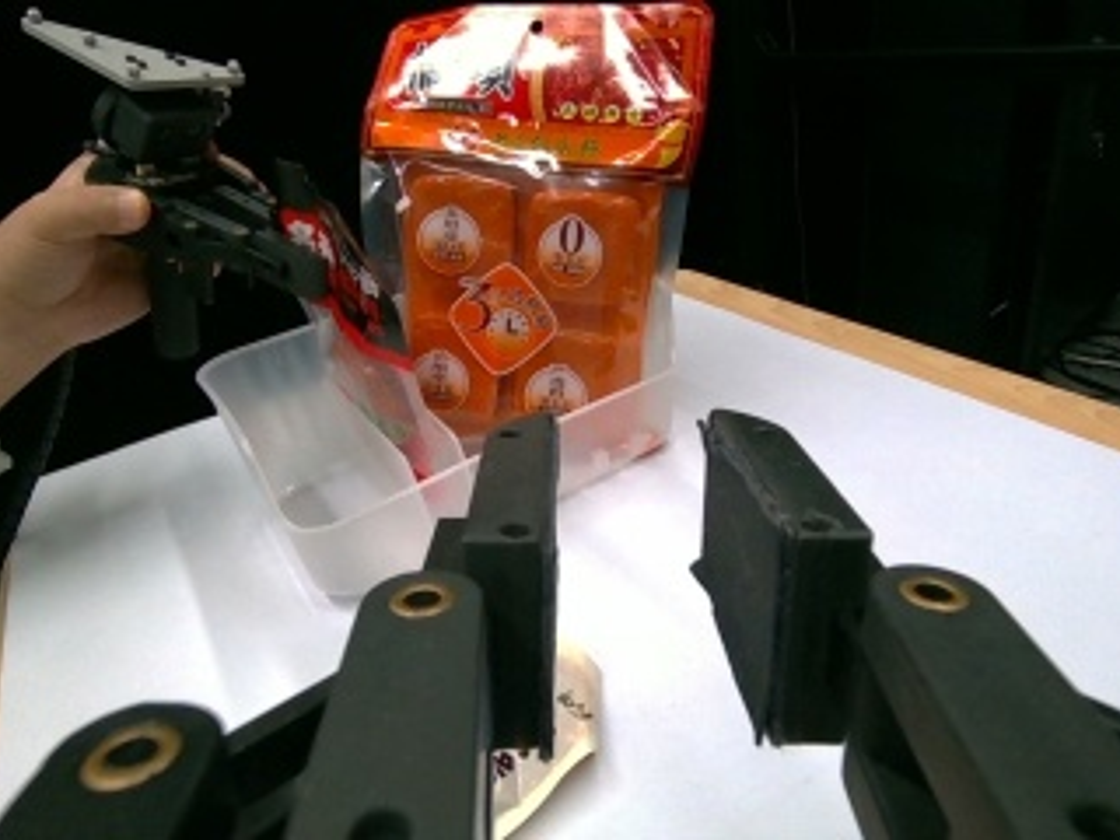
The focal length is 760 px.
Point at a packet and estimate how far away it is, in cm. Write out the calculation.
Pixel: (537, 99)
Endpoints: (365, 225), (680, 225)
Apparent span = 680 - 365 = 315 px
True span ≈ 17.6 cm
Distance from the camera = focal length × true span / apparent span = 760 × 17.6 / 315 = 42.5 cm
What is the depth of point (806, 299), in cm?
165.7
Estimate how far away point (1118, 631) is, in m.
0.287
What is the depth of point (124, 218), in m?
0.360
